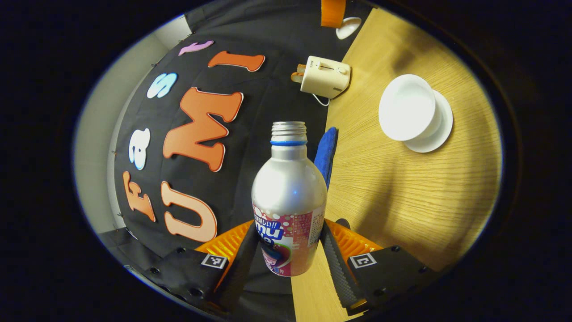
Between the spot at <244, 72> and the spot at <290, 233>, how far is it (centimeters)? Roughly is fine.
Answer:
Roughly 74 cm.
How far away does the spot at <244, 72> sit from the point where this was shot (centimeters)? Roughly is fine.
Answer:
It's 54 cm away.
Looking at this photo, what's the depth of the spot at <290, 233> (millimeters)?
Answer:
95 mm, roughly.
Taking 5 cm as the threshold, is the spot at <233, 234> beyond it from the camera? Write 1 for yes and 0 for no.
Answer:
1
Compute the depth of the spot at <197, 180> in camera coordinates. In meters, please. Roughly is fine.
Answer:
I'd say 0.48 m.
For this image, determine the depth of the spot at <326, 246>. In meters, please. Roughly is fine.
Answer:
Depth: 0.10 m.
